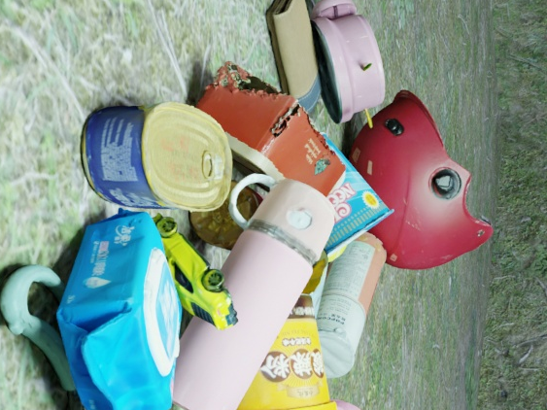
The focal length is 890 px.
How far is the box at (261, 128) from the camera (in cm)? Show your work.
Edges: (202, 93), (341, 175)
Actual size across the line of sight ≈ 14.2 cm
Size in pixels = √((341 − 202)² + (175 − 93)²) = 161 px
Depth = focal length × actual size ÷ size in pixels = 890 × 14.2 ÷ 161 = 78.5 cm
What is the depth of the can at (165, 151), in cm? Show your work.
Edges: (80, 154), (232, 154)
Actual size across the line of sight ≈ 10.9 cm
Size in pixels = 232 − 80 = 152 px
Depth = focal length × actual size ÷ size in pixels = 890 × 10.9 ÷ 152 = 63.8 cm
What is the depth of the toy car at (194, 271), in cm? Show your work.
Edges: (170, 217), (208, 322)
Actual size across the line of sight ≈ 8.2 cm
Size in pixels = √((208 − 170)² + (322 − 217)²) = 112 px
Depth = focal length × actual size ÷ size in pixels = 890 × 8.2 ÷ 112 = 65.2 cm
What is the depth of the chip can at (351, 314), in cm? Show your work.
Edges: (371, 233), (327, 377)
Actual size across the line of sight ≈ 18.5 cm
Size in pixels = √((371 − 327)² + (377 − 233)²) = 151 px
Depth = focal length × actual size ÷ size in pixels = 890 × 18.5 ÷ 151 = 109.0 cm
